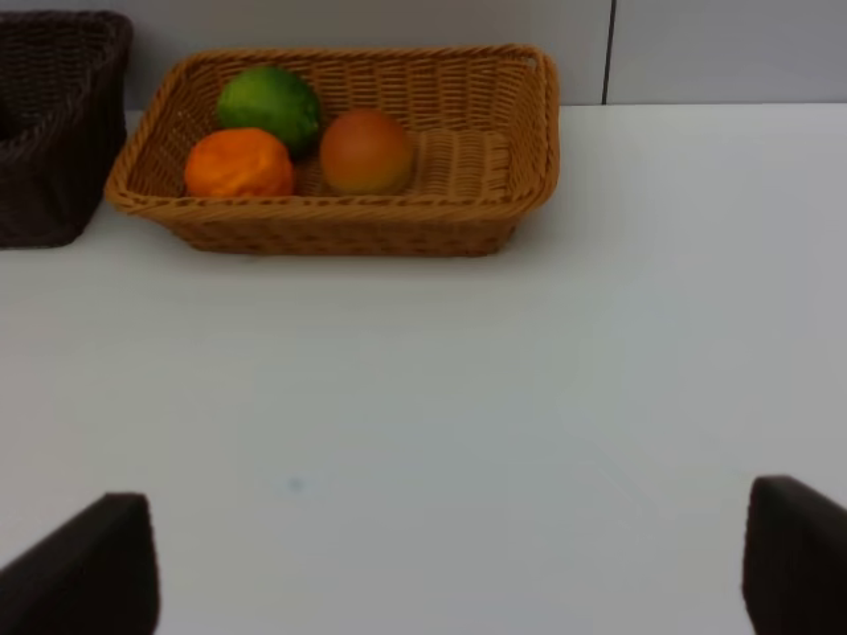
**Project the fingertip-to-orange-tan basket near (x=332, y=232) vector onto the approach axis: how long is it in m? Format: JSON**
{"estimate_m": 0.413}

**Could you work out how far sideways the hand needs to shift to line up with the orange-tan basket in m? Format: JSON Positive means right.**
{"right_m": -0.062}

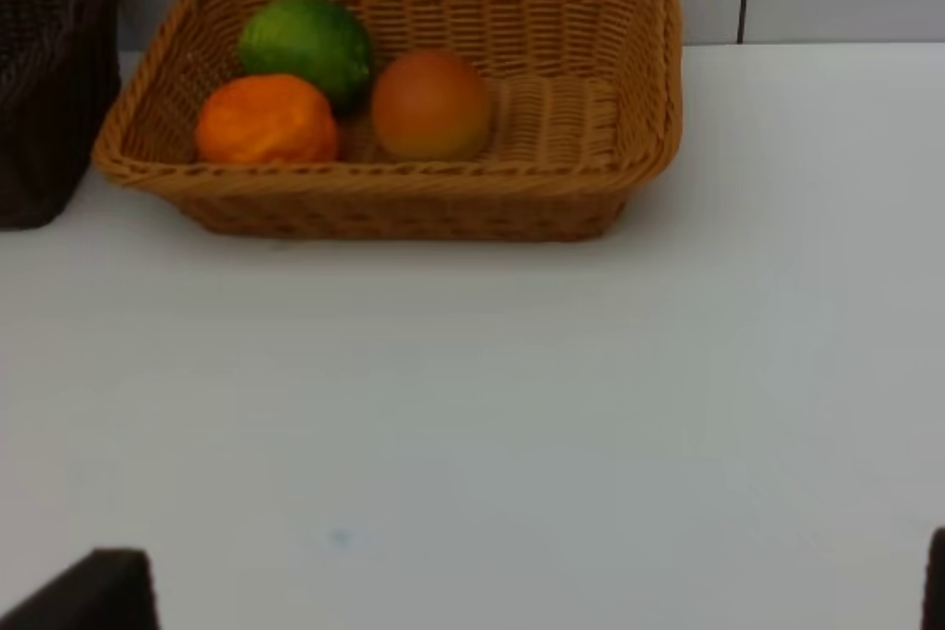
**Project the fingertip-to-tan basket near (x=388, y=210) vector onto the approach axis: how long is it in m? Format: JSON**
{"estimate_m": 0.414}

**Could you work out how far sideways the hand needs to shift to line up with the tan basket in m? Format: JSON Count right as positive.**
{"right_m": -0.062}

